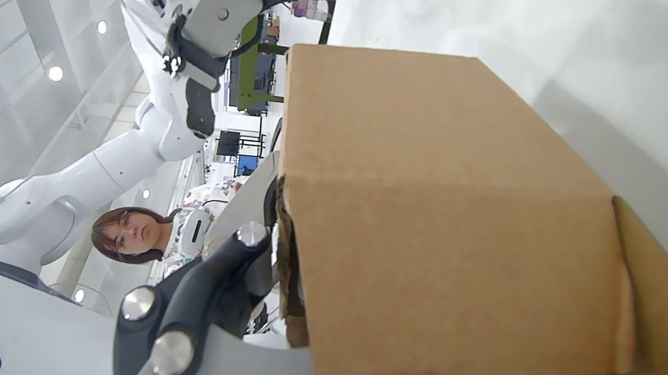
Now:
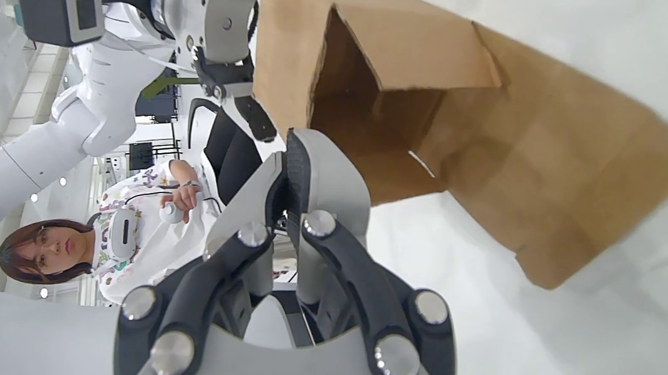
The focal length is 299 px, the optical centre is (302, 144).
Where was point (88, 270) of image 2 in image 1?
[159, 257]
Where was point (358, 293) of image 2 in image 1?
moved
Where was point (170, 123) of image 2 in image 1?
[260, 117]
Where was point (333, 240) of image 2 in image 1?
moved
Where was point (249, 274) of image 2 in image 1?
on the gripper
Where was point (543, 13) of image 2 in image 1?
out of view
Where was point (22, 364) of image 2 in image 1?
out of view
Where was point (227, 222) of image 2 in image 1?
on the gripper
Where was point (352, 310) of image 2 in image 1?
on the gripper
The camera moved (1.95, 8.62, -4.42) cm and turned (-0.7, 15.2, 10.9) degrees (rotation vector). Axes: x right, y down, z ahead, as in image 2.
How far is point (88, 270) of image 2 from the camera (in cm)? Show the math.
Match in image 1: (159, 257)
Lens distortion: too large to triangulate
Depth ~ 85.8 cm
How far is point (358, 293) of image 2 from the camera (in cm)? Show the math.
Match in image 1: it moved, so can't triangulate
Depth ~ 6.6 cm
